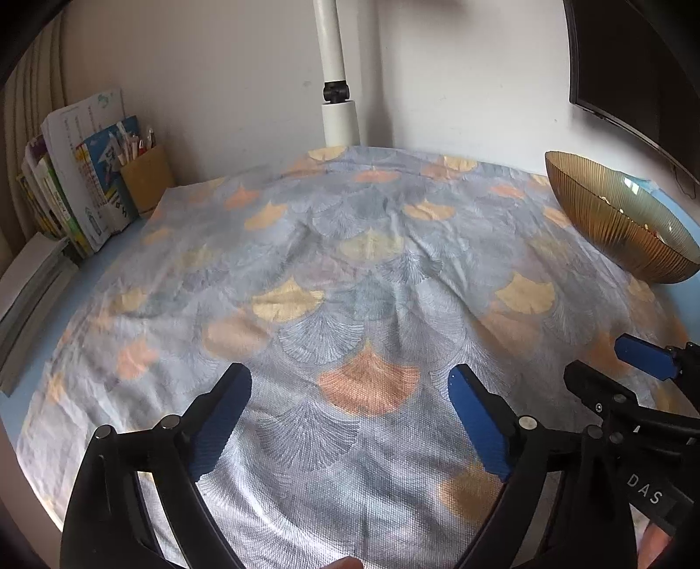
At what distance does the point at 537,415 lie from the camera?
109 mm

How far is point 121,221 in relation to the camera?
37.3 cm

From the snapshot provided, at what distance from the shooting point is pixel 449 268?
203 millimetres

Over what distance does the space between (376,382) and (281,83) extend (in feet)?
1.431

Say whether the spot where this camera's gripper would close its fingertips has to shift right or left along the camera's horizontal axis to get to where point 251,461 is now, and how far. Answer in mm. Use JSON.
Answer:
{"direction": "left", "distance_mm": 49}

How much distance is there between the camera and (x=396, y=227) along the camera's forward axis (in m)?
0.251

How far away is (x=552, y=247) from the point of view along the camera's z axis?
0.210 meters

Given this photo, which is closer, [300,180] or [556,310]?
[556,310]

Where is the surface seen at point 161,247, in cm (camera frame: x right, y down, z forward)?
(-24.4, -5.9, 29.0)

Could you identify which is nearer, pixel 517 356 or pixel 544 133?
pixel 517 356

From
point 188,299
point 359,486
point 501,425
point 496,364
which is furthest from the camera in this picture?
point 188,299

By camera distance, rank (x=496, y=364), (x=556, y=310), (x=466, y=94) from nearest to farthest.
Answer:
(x=496, y=364) < (x=556, y=310) < (x=466, y=94)

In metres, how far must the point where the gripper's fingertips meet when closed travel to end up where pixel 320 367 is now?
0.030

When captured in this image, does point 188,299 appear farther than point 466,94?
No

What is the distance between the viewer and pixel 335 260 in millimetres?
224

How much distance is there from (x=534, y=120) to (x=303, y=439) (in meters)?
0.529

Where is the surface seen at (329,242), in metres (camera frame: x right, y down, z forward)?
(-0.015, -0.044, 0.240)

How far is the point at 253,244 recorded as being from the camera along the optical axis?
25.6 centimetres

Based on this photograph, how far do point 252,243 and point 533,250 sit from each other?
11.02 inches

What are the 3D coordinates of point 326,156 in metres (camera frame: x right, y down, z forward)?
(-0.026, -0.177, 0.321)

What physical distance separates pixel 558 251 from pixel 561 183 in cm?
7.3

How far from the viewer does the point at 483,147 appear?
0.358 m

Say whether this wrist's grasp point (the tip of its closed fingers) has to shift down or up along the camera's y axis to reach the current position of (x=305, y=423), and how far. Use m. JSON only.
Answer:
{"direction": "down", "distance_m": 0.035}

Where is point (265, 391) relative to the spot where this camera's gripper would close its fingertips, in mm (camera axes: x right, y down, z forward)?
(-47, 23, 13)

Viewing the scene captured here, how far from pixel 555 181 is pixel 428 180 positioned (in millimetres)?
165

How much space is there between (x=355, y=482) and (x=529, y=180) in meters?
0.445

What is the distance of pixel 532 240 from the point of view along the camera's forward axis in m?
0.221
